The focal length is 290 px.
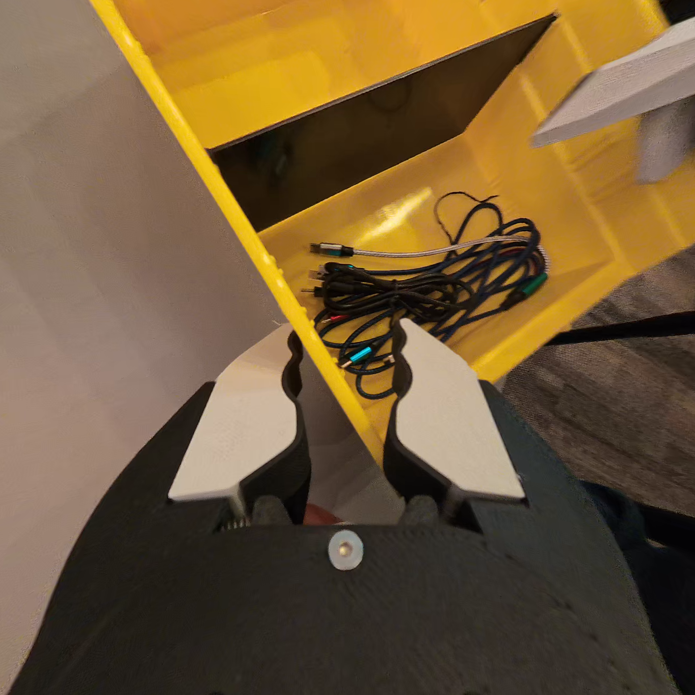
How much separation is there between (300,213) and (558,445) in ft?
4.238

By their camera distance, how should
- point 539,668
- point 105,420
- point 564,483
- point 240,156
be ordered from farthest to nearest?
1. point 105,420
2. point 240,156
3. point 564,483
4. point 539,668

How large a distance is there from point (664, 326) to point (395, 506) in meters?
0.534

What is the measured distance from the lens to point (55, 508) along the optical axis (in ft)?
0.506

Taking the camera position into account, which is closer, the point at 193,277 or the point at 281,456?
the point at 281,456

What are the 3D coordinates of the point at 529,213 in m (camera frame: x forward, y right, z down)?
(0.202, 0.126, -0.093)

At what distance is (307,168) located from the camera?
0.144 metres

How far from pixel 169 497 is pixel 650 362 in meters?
1.728

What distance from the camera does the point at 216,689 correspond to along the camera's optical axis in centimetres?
3.6

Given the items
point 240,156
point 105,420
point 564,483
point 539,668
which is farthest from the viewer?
point 105,420

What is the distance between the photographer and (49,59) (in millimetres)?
171

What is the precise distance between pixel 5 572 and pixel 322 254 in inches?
9.27

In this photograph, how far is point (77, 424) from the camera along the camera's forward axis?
160 mm

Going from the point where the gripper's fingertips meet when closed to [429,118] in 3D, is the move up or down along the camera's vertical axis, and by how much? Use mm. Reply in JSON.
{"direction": "up", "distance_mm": 119}

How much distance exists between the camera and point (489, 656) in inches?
1.52

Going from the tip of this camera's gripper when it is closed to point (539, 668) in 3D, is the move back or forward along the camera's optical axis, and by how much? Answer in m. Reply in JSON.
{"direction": "back", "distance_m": 0.105}

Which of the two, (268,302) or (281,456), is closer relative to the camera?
(281,456)

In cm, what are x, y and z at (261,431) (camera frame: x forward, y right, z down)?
(7.5, -2.2, 2.2)

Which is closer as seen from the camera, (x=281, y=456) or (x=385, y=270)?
(x=281, y=456)

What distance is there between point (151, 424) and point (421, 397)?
6.32 inches

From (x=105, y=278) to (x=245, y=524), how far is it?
6.88 inches

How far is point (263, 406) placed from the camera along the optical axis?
82 mm

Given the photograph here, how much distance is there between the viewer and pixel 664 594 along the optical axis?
0.211 meters

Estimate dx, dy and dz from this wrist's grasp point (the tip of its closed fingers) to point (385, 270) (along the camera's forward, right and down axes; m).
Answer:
(0.052, 0.025, -0.041)

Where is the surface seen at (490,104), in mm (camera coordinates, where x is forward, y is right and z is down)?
(190, 93, -158)

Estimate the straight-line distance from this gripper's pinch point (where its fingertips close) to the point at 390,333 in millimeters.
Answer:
48

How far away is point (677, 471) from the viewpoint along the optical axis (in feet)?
3.914
